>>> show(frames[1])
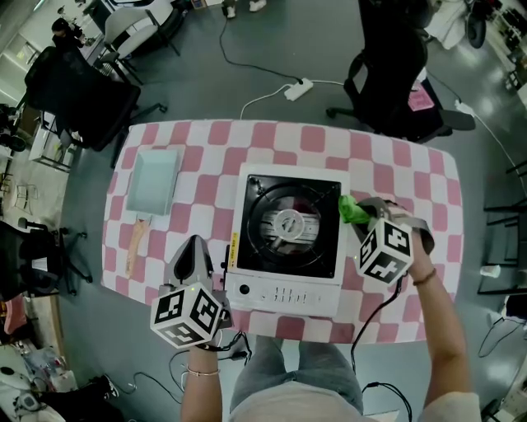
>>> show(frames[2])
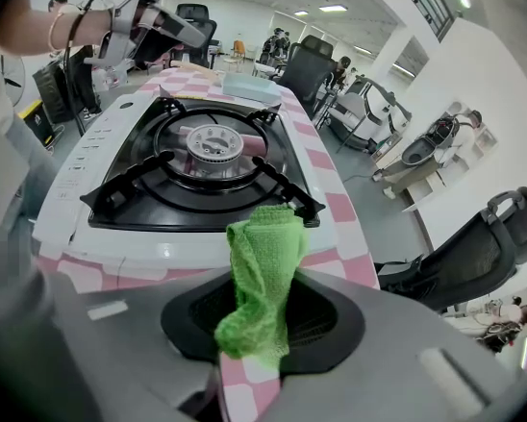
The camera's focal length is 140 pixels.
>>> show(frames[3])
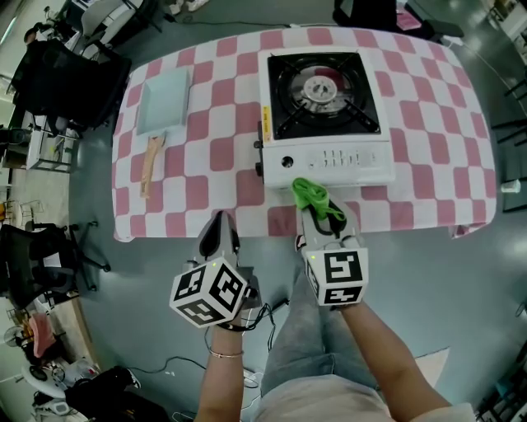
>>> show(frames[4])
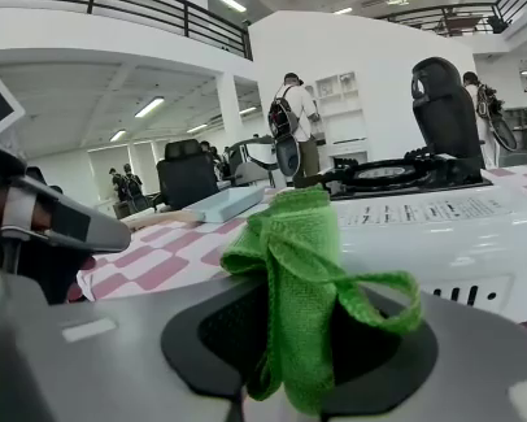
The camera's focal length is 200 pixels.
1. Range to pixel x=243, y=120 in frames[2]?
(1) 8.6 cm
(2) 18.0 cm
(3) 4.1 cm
(2) 18.0 cm
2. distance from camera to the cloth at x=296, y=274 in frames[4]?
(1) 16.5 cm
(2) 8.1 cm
(2) 8.1 cm
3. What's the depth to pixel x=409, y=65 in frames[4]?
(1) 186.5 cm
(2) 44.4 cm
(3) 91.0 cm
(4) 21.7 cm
(1) 186.5 cm
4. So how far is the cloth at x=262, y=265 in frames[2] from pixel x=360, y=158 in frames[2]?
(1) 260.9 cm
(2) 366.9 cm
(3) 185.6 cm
(1) 260.9 cm
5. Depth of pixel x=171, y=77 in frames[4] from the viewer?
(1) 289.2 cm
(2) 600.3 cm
(1) 289.2 cm
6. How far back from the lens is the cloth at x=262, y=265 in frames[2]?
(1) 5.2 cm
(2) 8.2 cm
(2) 8.2 cm
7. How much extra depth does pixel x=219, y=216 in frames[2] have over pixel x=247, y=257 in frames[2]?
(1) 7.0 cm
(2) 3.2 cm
(2) 3.2 cm
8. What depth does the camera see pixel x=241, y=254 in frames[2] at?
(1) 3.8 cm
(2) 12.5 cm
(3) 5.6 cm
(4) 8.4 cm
(4) 8.4 cm
